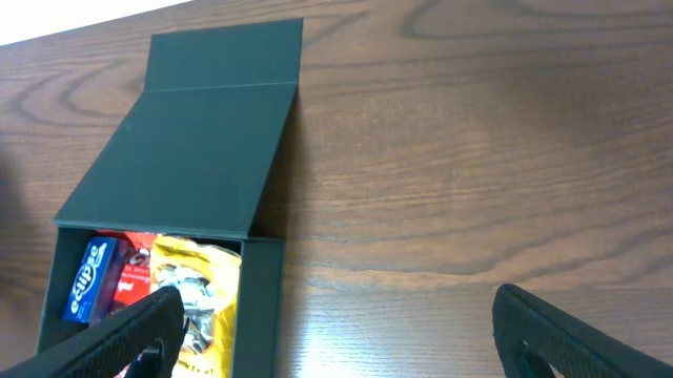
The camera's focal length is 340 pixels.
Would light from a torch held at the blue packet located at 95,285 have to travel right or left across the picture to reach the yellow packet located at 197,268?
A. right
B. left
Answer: A. right
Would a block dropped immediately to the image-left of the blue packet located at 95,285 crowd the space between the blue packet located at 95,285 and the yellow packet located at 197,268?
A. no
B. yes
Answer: A. no
